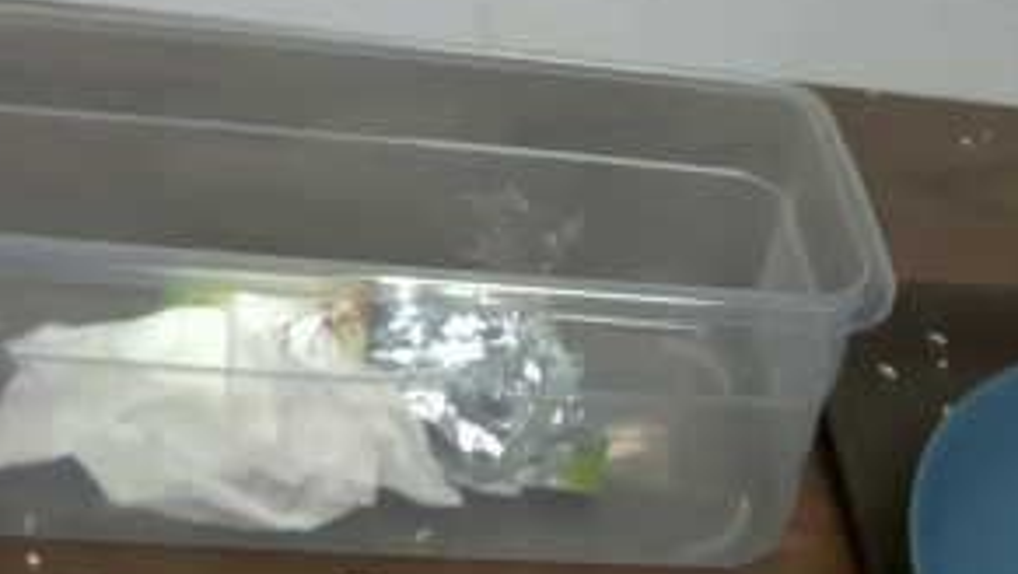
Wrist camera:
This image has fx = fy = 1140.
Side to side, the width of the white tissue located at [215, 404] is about 95 mm.
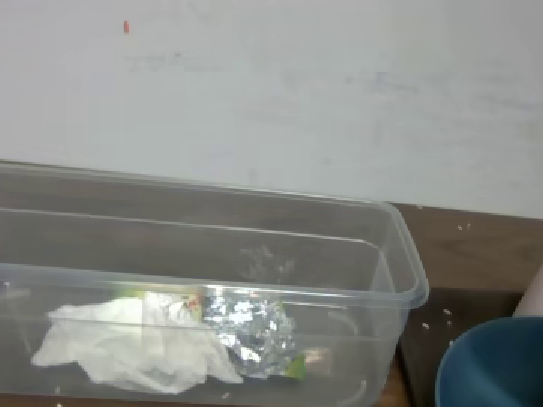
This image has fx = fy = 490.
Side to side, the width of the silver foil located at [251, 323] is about 41 mm.
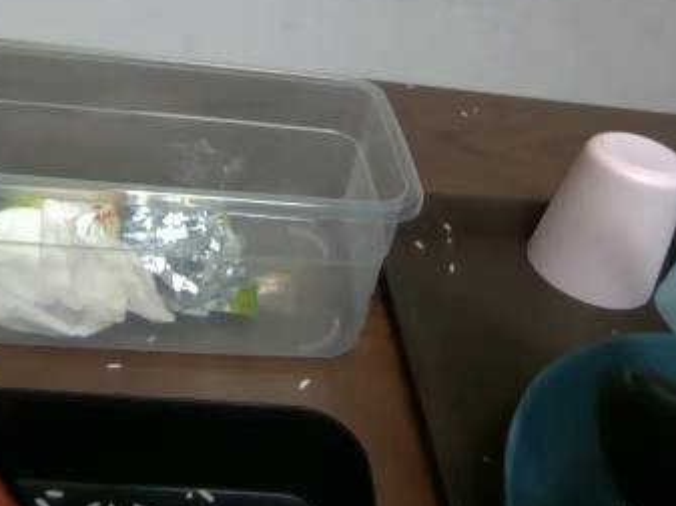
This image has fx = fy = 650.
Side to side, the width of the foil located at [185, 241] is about 41 mm.
